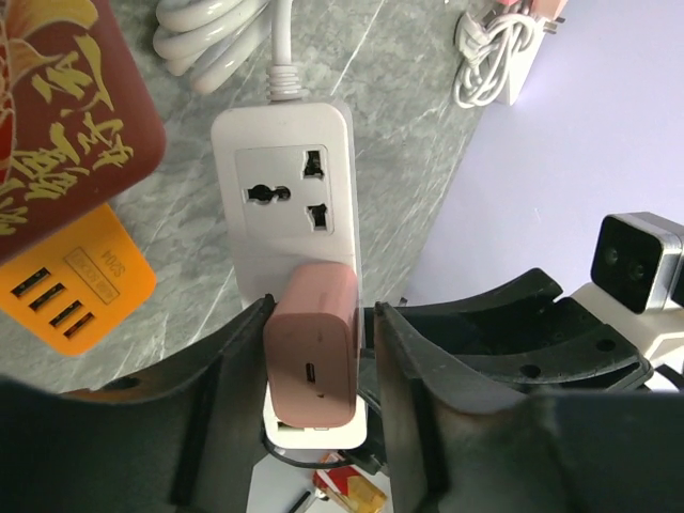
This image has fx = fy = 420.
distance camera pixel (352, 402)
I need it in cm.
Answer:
13.4
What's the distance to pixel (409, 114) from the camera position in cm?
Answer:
41.6
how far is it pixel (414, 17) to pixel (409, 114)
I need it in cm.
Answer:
9.7
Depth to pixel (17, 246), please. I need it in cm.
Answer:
7.5
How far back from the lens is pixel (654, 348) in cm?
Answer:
18.5
